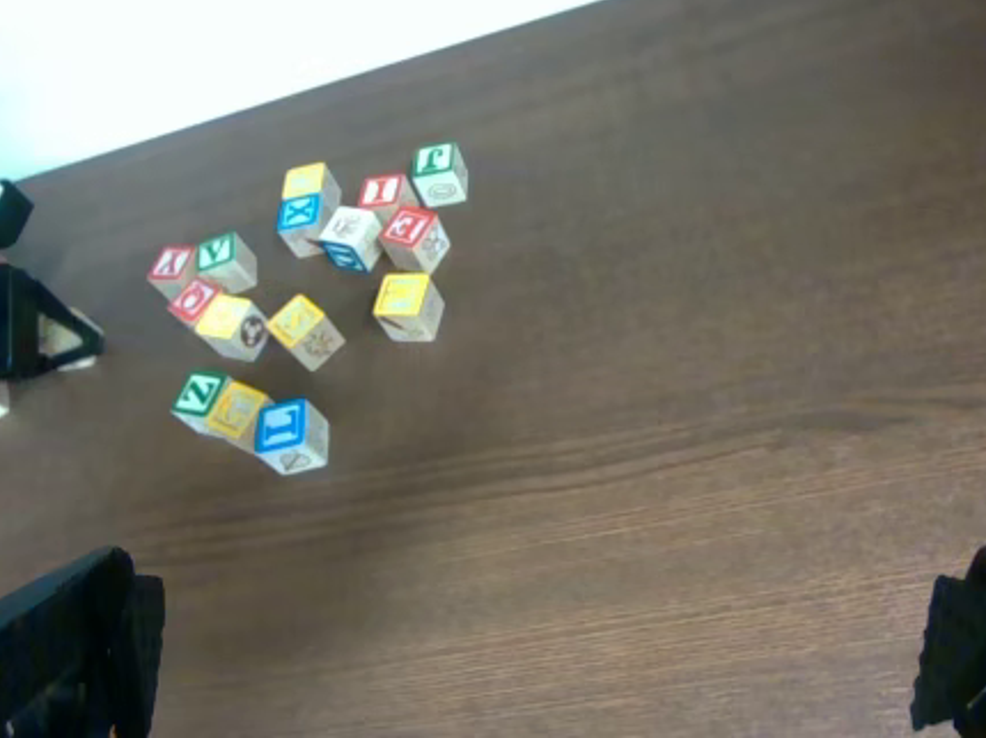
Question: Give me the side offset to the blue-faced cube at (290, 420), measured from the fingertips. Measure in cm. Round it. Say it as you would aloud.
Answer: twelve centimetres left

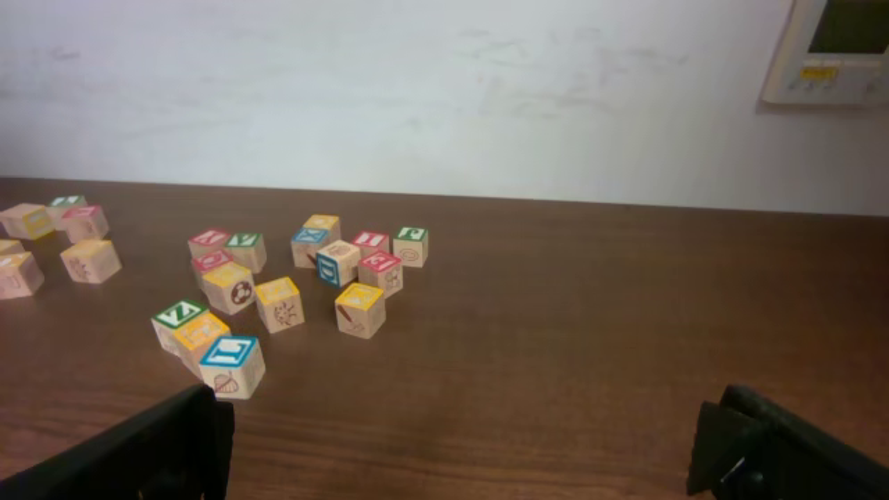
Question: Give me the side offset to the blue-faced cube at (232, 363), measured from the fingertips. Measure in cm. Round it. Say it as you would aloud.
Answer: fourteen centimetres left

